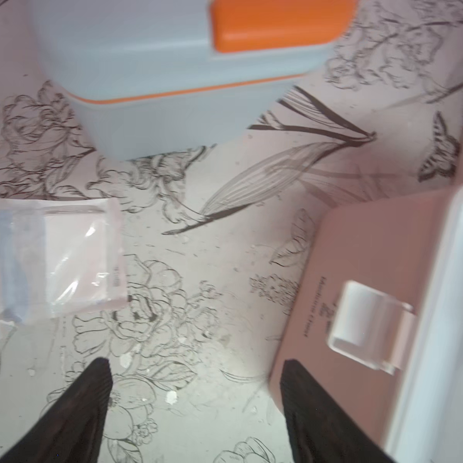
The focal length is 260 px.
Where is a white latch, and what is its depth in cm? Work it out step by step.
Pixel: (373, 325)
Endpoints: (361, 362), (384, 292)
Size in the image = sqrt((384 - 361)^2 + (362 - 292)^2) = 74 px
Physical size: about 4.7 cm
Distance from the camera = focal length * physical size / size in the image = 260 * 4.7 / 74 = 16.5 cm
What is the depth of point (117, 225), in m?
0.246
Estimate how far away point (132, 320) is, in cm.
24.6
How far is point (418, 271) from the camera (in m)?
0.169
